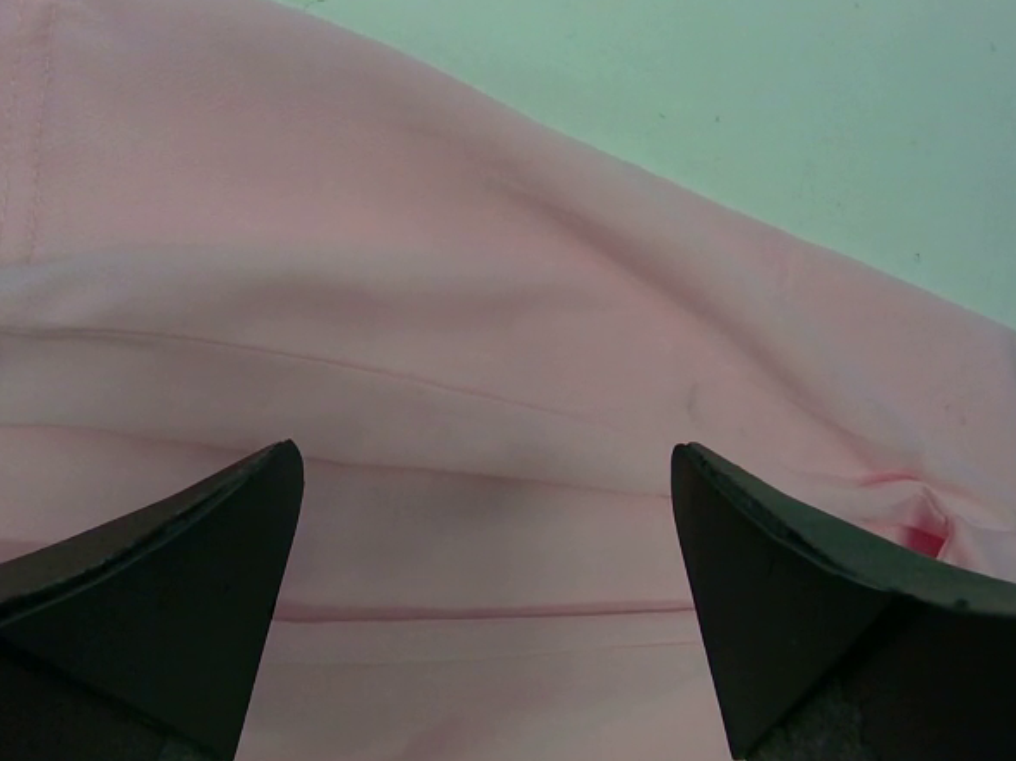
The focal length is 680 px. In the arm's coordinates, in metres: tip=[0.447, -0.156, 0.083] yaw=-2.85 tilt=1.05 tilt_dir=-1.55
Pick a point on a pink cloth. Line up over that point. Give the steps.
Pink cloth: at (250, 232)
Where the gripper would land: (406, 454)
Offset right in the picture ~ -0.048 m
Offset up in the picture ~ 0.062 m
Picture right, in the arm's axes = (cos(yaw), sin(yaw)) = (cos(-2.85), sin(-2.85)) = (-0.958, -0.287)
Picture up, in the arm's axes = (-sin(yaw), cos(yaw)) = (0.287, -0.958)
Move = offset right * picture right + offset up * picture up = -0.048 * (-0.958, -0.287) + 0.062 * (0.287, -0.958) = (0.064, -0.046) m
New position = tip + move = (0.447, -0.156) + (0.064, -0.046) = (0.511, -0.202) m
Length of the move = sqrt(0.064**2 + (-0.046)**2) = 0.079 m
Lined up before moving (within 0.02 m)? 0.079 >= 0.02, so no
